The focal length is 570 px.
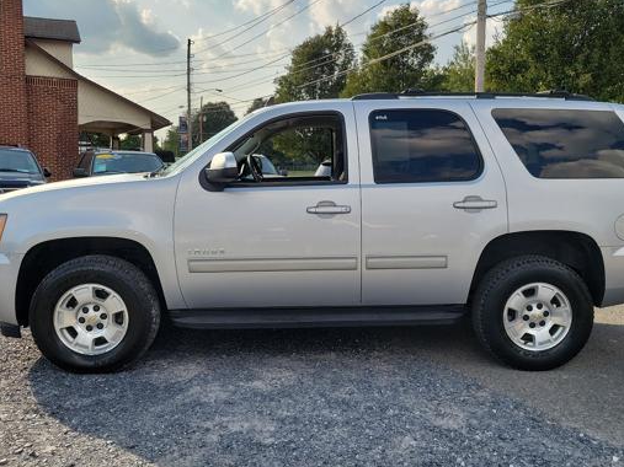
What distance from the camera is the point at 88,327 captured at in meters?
4.07

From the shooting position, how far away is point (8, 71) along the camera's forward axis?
19.9 m

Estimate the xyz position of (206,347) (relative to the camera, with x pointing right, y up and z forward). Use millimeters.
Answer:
(-866, -934, 4675)

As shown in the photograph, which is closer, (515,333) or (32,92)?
(515,333)

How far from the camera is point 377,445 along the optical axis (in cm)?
304

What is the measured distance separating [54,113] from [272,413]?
2042 cm

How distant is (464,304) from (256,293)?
1568 millimetres

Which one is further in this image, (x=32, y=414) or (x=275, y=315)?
(x=275, y=315)

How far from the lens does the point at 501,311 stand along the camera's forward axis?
4095 mm

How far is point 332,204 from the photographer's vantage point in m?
4.04

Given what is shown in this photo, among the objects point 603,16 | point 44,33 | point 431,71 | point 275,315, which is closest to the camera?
point 275,315

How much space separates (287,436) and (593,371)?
2524mm

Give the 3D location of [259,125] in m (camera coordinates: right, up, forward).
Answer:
(-0.39, 0.81, 4.24)

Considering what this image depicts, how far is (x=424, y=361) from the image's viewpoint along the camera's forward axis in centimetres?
434

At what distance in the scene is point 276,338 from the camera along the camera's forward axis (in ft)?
16.0

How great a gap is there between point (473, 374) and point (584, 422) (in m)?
0.87

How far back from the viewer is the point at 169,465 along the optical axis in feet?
9.44

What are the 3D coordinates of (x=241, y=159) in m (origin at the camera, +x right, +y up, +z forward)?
(-0.57, 0.60, 4.60)

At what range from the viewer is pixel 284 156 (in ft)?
59.8

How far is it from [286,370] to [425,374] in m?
1.01

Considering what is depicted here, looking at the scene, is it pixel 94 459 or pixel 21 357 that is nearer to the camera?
pixel 94 459

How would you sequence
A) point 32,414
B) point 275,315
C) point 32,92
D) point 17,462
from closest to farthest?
point 17,462 < point 32,414 < point 275,315 < point 32,92

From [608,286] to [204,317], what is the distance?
301 centimetres
